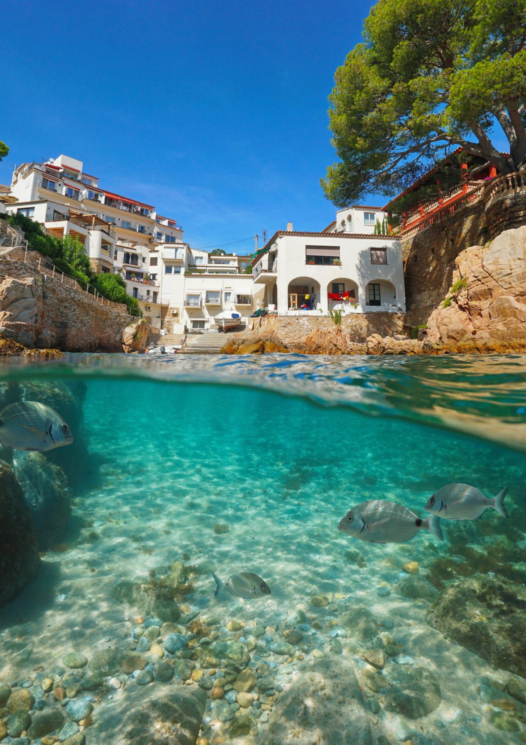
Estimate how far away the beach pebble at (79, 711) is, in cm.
344.1
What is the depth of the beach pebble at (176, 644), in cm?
427.3
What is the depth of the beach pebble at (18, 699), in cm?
346.5
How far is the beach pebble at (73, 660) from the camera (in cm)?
398.2
